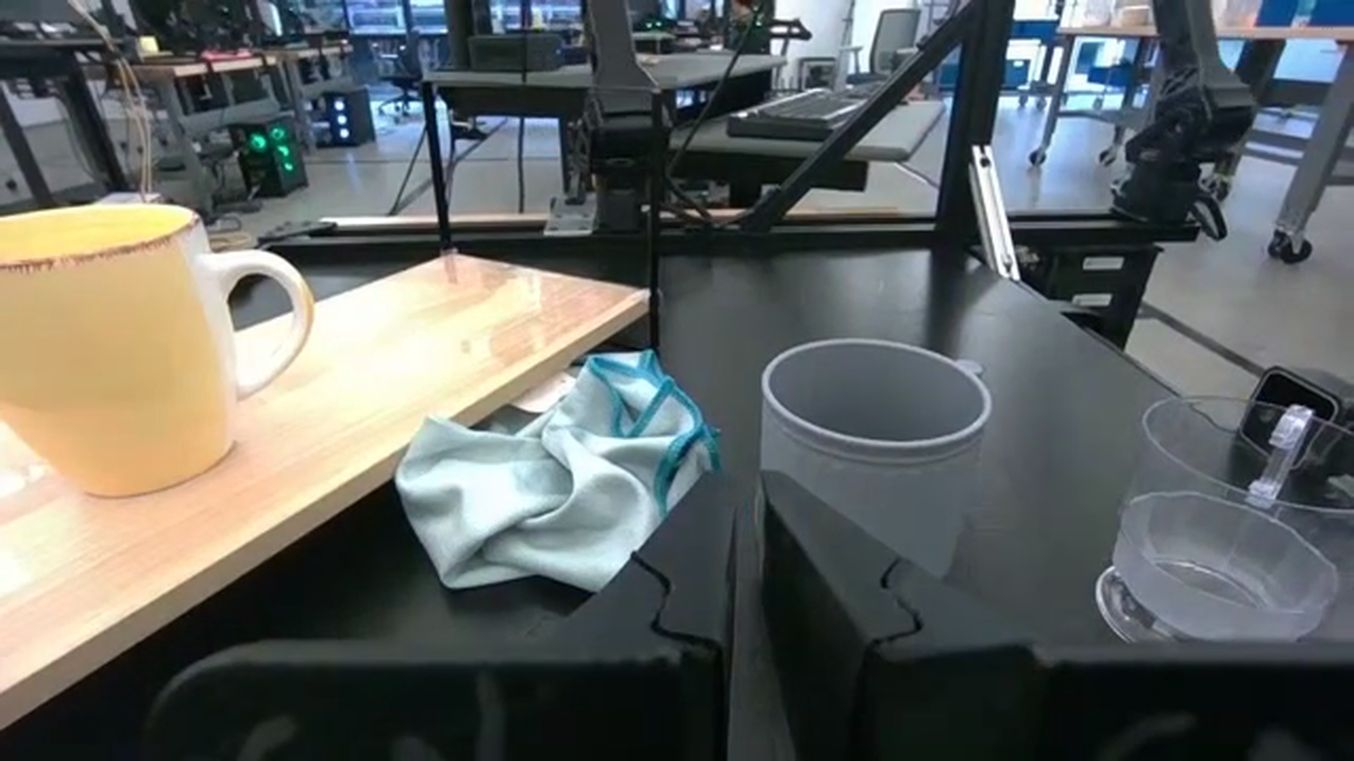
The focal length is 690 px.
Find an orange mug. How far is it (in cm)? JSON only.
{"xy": [123, 387], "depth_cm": 25.6}
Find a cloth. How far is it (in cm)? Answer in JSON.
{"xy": [538, 504], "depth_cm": 29.8}
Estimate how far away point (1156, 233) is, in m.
0.78
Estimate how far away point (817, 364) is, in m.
0.30
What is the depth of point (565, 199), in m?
0.86
